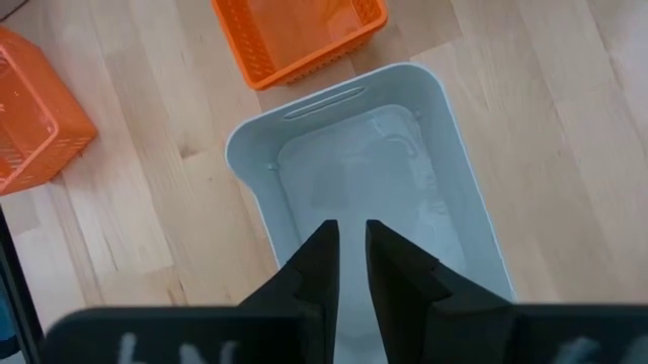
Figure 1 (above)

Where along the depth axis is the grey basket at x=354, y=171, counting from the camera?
Around 28.1 cm

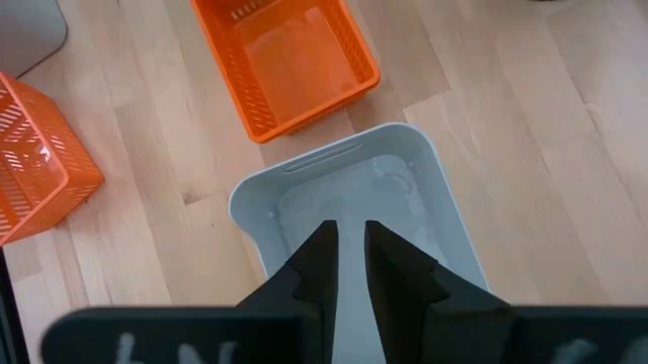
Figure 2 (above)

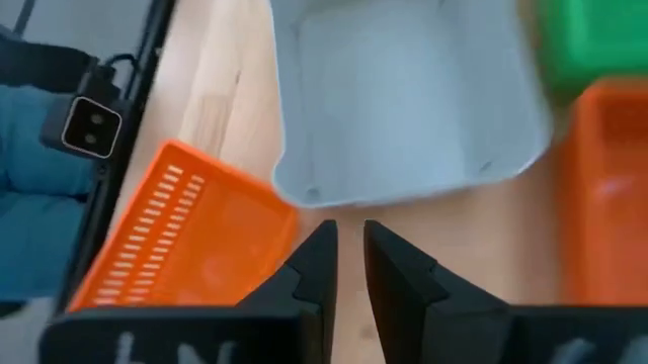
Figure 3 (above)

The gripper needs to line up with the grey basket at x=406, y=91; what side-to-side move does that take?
Right 5.0 cm

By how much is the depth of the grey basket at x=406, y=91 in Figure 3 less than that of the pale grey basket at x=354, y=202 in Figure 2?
4.4 cm

